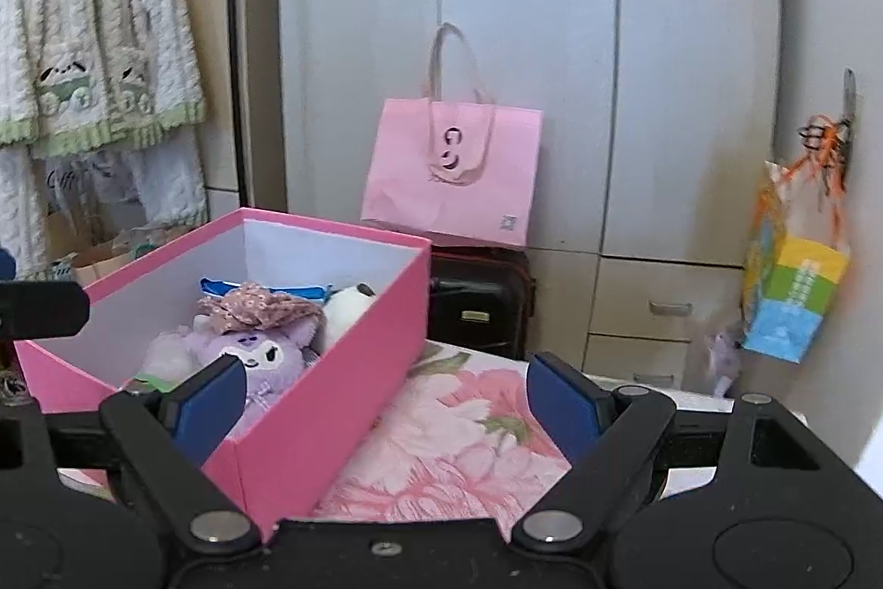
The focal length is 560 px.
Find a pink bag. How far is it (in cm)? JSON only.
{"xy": [453, 170], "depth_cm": 102.4}
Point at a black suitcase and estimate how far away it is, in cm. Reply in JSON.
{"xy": [482, 289], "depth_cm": 97.4}
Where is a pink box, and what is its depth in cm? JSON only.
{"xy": [281, 467], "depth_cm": 28.3}
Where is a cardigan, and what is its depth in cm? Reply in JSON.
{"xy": [88, 50], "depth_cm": 103.3}
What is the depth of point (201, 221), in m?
1.482
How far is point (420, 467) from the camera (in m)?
0.373
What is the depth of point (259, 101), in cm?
134.6
